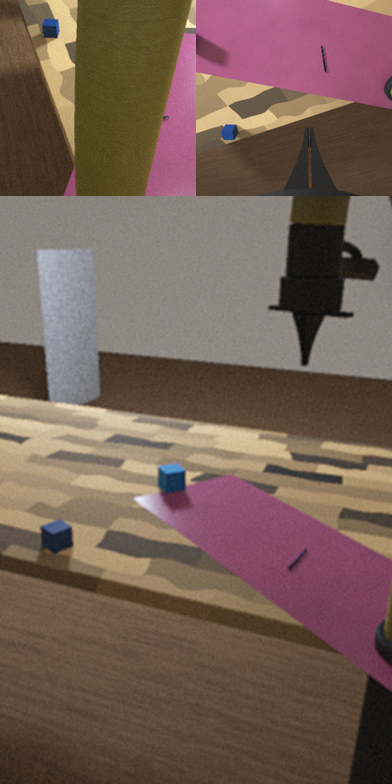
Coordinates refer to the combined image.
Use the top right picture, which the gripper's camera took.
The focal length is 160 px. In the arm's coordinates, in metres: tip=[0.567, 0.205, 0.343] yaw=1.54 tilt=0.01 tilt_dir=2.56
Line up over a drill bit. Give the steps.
Drill bit: at (323, 59)
Where the gripper would land: (307, 47)
Error right in the image ≈ 0.040 m
Error up in the image ≈ -0.030 m
Image right, in the arm's axes = (cos(yaw), sin(yaw)) = (cos(1.54), sin(1.54)) = (0.031, 1.000)
Image up, in the arm's axes = (-sin(yaw), cos(yaw)) = (-1.000, 0.031)
Move = error right × image right + error up × image up = 0.040 × (0.031, 1.000) + (-0.030) × (-1.000, 0.031) = (0.031, 0.039) m
New position = tip + move = (0.567, 0.205) + (0.031, 0.039) = (0.598, 0.244) m
Length of the move = √(0.031² + 0.039²) = 0.050 m
Lined up before moving (within 0.02 m)? 0.050 ≥ 0.02, so no
